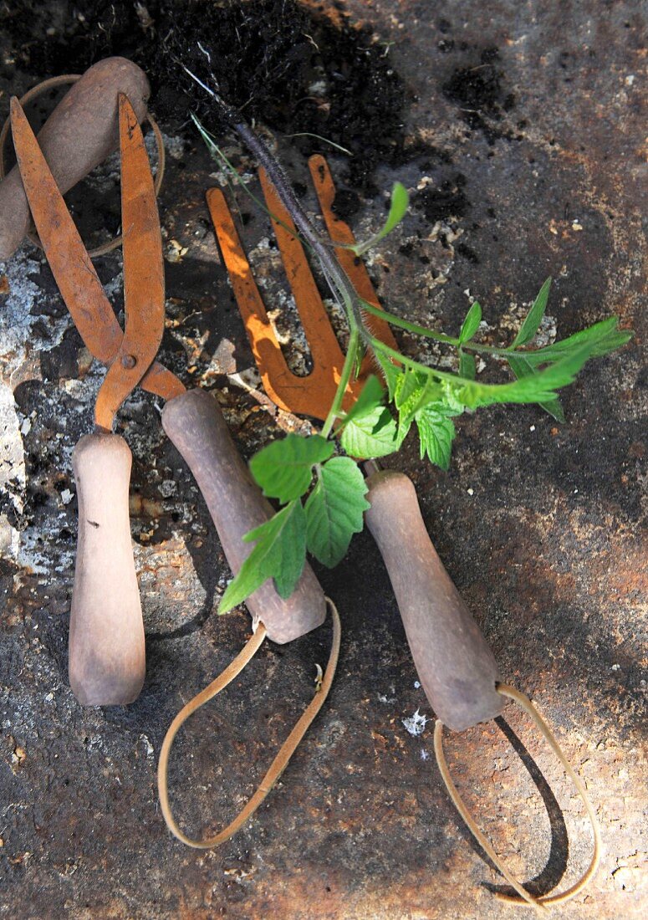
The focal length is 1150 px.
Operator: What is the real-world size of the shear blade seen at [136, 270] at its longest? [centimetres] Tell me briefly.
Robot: Around 15.6 cm, longest side.
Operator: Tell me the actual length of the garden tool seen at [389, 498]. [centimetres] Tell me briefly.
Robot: My estimate is 36.4 cm.
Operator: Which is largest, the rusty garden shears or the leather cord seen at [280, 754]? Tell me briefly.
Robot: The rusty garden shears, I'd say.
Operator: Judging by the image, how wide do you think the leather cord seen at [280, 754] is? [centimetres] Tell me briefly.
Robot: Something like 5.3 cm.
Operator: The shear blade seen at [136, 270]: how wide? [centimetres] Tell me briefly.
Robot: About 1.8 cm.
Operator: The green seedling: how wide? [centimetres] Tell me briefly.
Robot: Roughly 19.6 cm.
